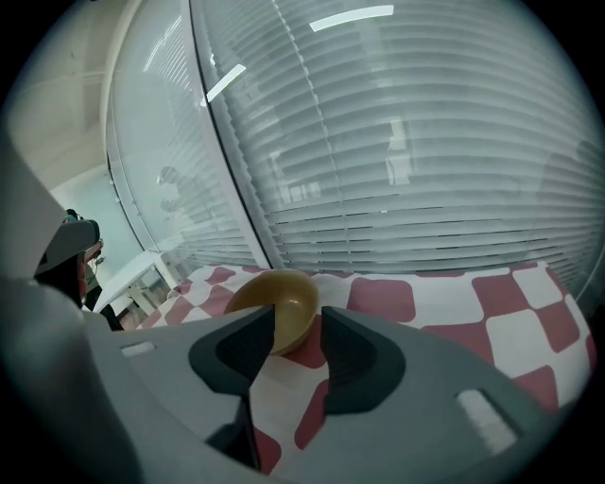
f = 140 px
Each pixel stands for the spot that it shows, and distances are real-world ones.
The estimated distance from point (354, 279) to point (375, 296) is 38mm.
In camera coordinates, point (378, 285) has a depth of 161mm.
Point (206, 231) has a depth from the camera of 343mm.
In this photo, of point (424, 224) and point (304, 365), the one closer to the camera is point (304, 365).
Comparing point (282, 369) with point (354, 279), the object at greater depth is point (354, 279).
